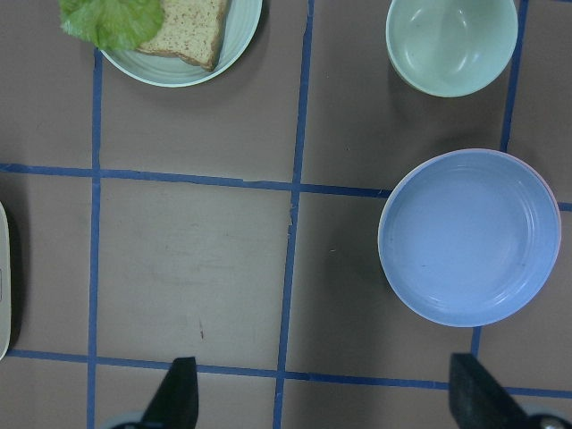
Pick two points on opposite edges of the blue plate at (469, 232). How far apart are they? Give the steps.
Physical span ≈ 20.8 cm
Edges: (469, 149), (469, 325)
Span in pixels = 325 - 149 = 176 px
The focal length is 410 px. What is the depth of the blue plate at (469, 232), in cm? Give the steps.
Distance = focal length × physical span / span in pixels = 410 × 20.8 / 176 = 48.5 cm
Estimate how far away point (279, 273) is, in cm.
51.0
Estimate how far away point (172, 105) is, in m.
0.487
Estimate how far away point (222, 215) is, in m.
0.502
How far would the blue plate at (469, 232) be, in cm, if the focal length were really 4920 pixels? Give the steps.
Distance = focal length × physical span / span in pixels = 4920 × 20.8 / 176 = 581.5 cm
